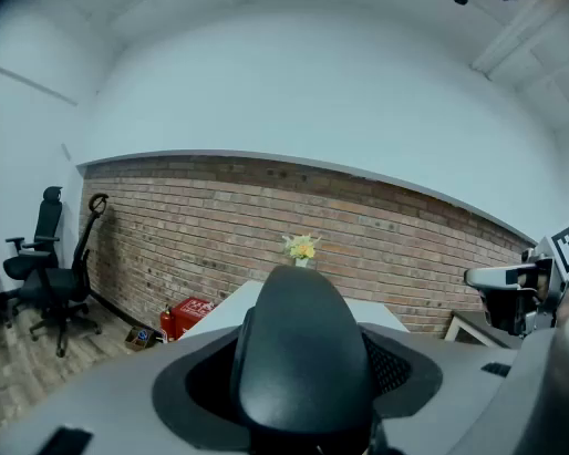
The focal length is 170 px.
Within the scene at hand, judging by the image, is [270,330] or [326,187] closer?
[270,330]

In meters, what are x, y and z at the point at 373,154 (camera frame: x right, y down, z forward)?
(0.414, -0.356, 0.706)

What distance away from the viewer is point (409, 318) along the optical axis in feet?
2.552

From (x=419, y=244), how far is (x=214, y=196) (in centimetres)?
122.8

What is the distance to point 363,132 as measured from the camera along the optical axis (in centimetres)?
71.2

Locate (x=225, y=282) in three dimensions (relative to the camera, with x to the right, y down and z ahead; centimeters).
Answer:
(-35.6, 32.4, 93.5)

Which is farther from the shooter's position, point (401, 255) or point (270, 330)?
point (401, 255)

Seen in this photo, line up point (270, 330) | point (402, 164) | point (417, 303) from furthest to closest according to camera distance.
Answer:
1. point (417, 303)
2. point (402, 164)
3. point (270, 330)

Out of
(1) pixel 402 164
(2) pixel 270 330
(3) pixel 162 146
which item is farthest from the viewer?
(3) pixel 162 146

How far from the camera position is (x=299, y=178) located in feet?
2.932

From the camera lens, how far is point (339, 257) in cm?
85.3

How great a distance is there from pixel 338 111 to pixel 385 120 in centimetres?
24.6

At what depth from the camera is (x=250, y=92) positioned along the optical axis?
2.606ft

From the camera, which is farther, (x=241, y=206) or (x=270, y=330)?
(x=241, y=206)

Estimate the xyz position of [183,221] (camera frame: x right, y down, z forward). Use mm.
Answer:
(-640, -44, 984)

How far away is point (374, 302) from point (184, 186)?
4.444ft

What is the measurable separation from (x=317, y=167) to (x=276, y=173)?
22.5 centimetres

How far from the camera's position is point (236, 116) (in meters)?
0.802

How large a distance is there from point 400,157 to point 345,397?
0.930 m

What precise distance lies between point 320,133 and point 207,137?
586mm

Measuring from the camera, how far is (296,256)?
0.748 metres

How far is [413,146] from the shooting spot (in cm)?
67.3

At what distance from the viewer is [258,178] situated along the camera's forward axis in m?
0.924
